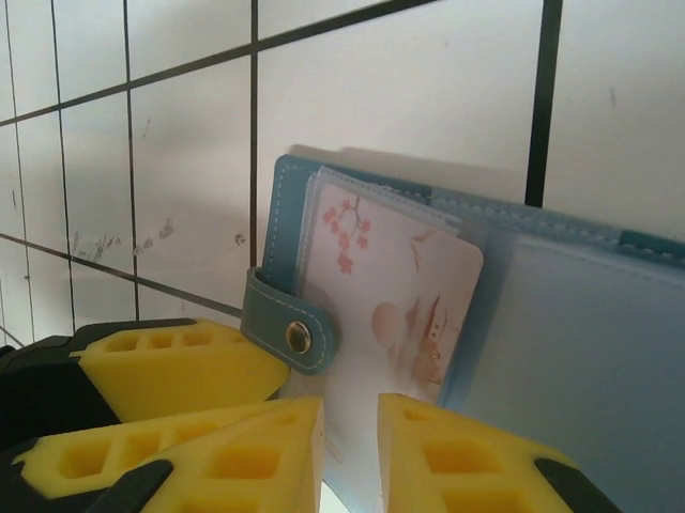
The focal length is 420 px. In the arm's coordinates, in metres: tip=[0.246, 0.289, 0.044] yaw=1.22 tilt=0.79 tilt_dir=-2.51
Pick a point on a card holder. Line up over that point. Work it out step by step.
Card holder: at (569, 357)
Going straight down, the gripper lands at: (402, 390)
Offset right in the image ≈ 0.039 m
Offset up in the image ≈ 0.015 m
Image right, in the arm's axes = (cos(yaw), sin(yaw)) = (cos(1.22), sin(1.22)) = (0.344, 0.939)
Image up, in the arm's axes = (-sin(yaw), cos(yaw)) = (-0.939, 0.344)
Move = offset right × image right + offset up × image up = 0.039 × (0.344, 0.939) + 0.015 × (-0.939, 0.344) = (-0.001, 0.042) m
Goal = tip + move = (0.246, 0.289) + (-0.001, 0.042) = (0.245, 0.331) m
Distance to move = √((-0.001)² + 0.042²) = 0.042 m
Lined up before the move (within 0.02 m)? 0.042 ≥ 0.02, so no
